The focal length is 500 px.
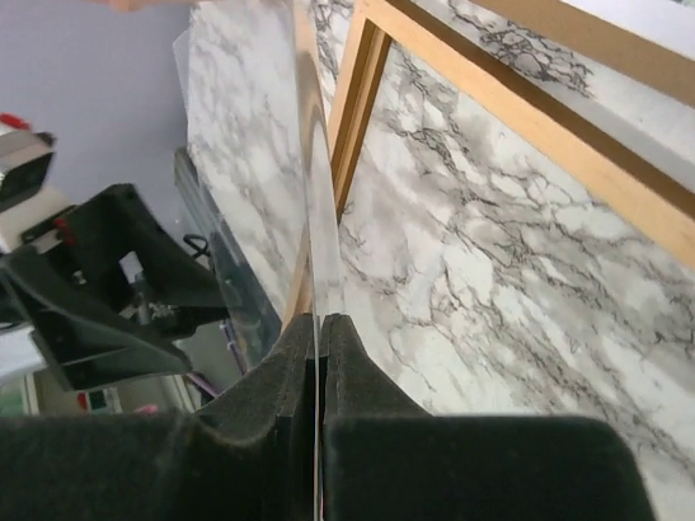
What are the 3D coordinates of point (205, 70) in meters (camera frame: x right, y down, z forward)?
(-0.179, -0.239, 0.623)

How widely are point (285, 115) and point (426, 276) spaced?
221 millimetres

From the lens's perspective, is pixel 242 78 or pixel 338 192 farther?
pixel 242 78

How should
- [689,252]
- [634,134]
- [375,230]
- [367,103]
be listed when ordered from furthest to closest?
1. [375,230]
2. [367,103]
3. [634,134]
4. [689,252]

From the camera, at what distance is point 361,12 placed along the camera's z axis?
301 millimetres

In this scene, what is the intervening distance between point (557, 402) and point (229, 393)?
0.223 metres

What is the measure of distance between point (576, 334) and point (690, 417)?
2.23 inches

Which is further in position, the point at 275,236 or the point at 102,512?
the point at 275,236

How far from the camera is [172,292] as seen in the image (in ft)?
1.271

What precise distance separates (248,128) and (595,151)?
1.363 feet

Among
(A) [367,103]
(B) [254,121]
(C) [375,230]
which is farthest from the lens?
(B) [254,121]

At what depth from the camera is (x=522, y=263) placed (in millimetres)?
261

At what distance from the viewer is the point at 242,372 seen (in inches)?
28.90

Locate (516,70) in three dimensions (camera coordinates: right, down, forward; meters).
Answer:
(0.082, -0.092, 0.240)

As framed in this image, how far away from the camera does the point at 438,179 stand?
0.993 ft

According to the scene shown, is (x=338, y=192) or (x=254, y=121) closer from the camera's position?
(x=338, y=192)

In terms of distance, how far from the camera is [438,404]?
34.9 cm

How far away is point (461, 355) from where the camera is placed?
0.318 m

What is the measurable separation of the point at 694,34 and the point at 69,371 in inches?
14.23

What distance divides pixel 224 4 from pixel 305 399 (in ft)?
1.812

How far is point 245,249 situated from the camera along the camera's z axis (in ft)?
2.064

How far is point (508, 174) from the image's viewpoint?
0.846 ft

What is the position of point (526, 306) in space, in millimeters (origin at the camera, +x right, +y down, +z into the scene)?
(95, 25, 266)
